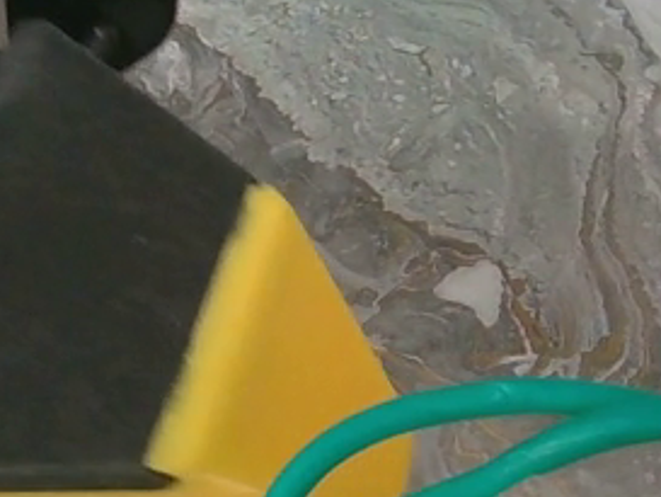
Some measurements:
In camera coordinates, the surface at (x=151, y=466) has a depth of 8.3 cm.
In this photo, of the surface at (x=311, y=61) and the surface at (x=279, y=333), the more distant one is the surface at (x=311, y=61).
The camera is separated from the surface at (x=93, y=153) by 9.8 cm.
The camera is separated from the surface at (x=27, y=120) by 9.8 cm.
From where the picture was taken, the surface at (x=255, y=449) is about 9.1 cm away.
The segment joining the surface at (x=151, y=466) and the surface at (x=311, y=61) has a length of 28.1 cm.
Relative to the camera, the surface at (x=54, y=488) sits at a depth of 8.2 cm.
